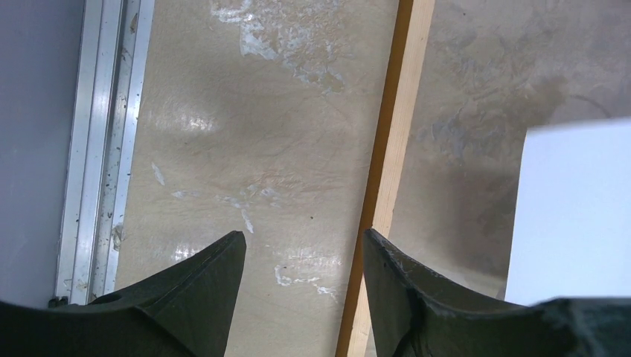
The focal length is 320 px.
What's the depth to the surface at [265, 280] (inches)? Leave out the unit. 9.1
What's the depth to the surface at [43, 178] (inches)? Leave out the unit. 7.5
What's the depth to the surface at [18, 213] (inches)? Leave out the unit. 7.2
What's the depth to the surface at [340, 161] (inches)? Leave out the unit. 8.9
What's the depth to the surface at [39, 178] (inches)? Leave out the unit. 7.4
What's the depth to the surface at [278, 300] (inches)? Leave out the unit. 9.3
